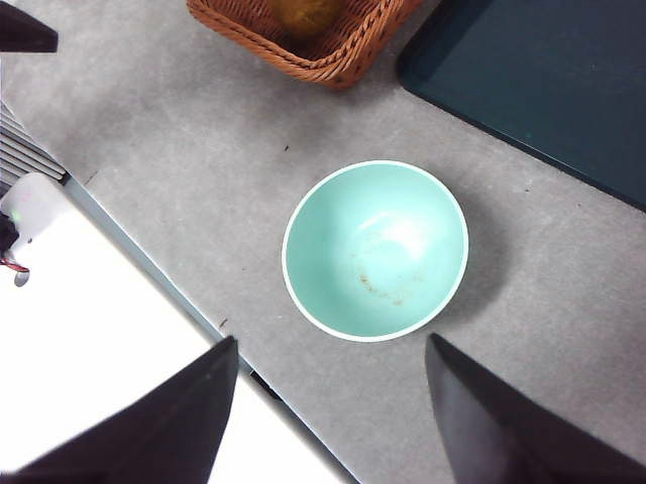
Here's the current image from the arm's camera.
**Gripper needs clearance from the bowl @ column 375, row 242. Right or left?
A: left
B: right**
A

**camera frame: the location of the basket @ column 337, row 59 relative to the bowl @ column 375, row 242, as left/right, up/down, forward/back distances?
A: right: 1.2 inches, down: 5.3 inches, back: 0.4 inches
B: left: 1.2 inches, down: 5.3 inches, back: 0.4 inches
C: right: 1.2 inches, up: 5.3 inches, back: 0.4 inches
D: left: 1.2 inches, up: 5.3 inches, back: 0.4 inches**
D

